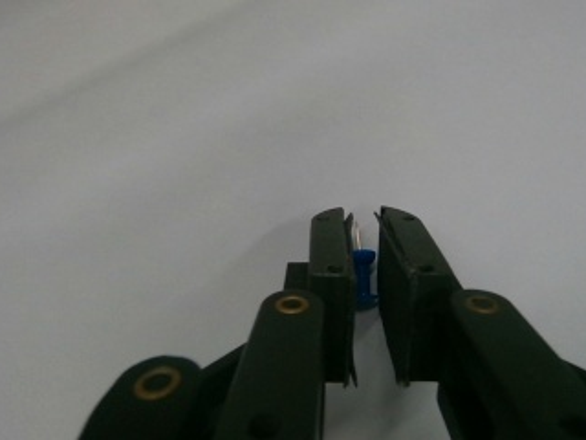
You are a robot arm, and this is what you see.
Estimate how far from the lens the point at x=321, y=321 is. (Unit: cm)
6.5

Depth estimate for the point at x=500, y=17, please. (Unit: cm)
15.6

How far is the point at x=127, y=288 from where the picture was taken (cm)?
11.5

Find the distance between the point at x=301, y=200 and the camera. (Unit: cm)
12.3

